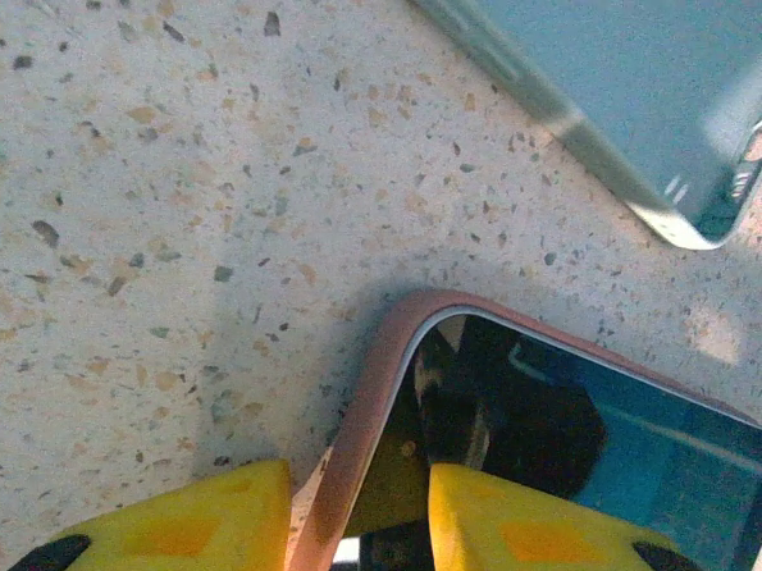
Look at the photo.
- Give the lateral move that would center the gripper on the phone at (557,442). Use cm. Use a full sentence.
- The lateral shift required before the jaws line up with the phone at (557,442) is 4.5 centimeters to the right.
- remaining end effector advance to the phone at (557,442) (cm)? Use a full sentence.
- The approach-axis offset between the TCP and the phone at (557,442) is 2.1 centimeters.
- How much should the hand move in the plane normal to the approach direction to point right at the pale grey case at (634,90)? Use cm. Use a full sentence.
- The sideways and vertical offset from the gripper's axis to the pale grey case at (634,90) is 6.3 centimeters to the right and 6.6 centimeters up.
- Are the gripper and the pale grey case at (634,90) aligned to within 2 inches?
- No
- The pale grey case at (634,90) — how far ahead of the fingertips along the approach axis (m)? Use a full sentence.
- Counting only the direction the gripper points, the pale grey case at (634,90) is ahead of the jaw tips by 0.057 meters.
